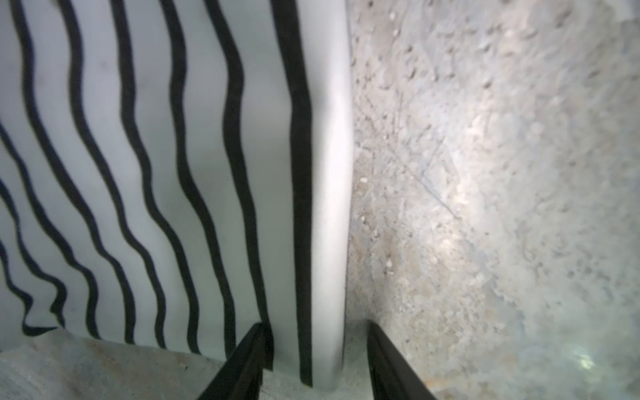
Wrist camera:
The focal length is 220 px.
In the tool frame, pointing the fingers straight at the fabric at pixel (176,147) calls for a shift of 0.050 metres left and 0.068 metres up.
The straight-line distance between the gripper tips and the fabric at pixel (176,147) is 0.086 metres.
